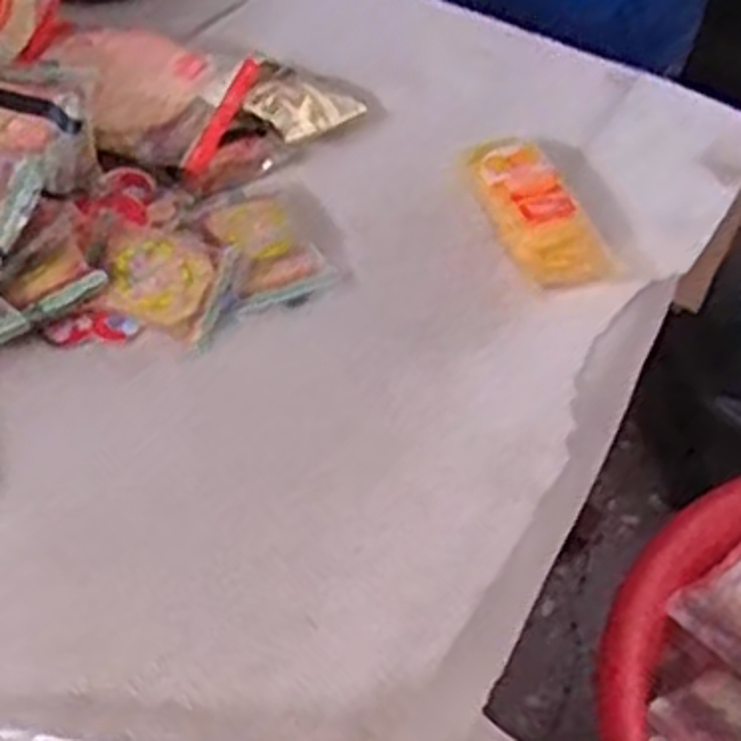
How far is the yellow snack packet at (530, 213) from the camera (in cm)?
55.7
